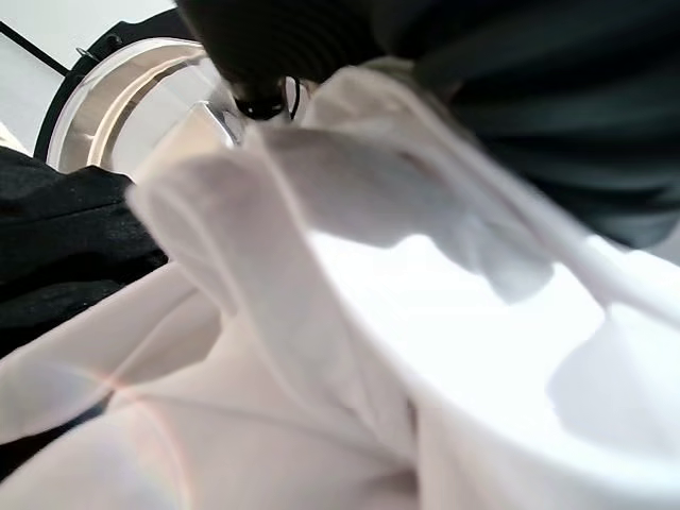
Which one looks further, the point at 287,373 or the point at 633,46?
the point at 287,373

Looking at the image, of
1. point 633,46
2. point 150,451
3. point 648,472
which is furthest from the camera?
point 150,451

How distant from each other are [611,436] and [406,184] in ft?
0.231

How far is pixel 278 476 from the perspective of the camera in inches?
3.65

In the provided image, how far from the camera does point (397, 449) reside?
8.7cm

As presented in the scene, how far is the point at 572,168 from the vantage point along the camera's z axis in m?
0.066

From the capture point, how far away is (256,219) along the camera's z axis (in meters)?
0.083

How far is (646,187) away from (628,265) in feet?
0.065

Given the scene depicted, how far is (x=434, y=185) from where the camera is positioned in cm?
7.9

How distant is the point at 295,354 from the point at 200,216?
4.2 cm

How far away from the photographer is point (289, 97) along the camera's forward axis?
98 mm

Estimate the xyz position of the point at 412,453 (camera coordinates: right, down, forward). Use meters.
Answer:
(0.017, 0.046, 0.086)

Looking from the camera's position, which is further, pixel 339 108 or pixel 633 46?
pixel 339 108

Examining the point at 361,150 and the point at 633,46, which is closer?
the point at 633,46

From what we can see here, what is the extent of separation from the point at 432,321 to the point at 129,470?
0.105 meters

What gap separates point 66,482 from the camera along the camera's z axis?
0.103 metres

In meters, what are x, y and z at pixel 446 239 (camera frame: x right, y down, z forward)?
(0.023, -0.008, 0.078)

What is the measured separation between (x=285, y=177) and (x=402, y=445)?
0.242 ft

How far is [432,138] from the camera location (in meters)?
0.076

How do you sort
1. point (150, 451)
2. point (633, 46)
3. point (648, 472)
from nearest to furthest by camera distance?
point (633, 46) → point (648, 472) → point (150, 451)

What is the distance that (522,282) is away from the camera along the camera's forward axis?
0.077 metres

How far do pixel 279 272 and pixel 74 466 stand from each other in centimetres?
9.5

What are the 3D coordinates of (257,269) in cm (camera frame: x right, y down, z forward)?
(-2.2, -0.1, 8.3)
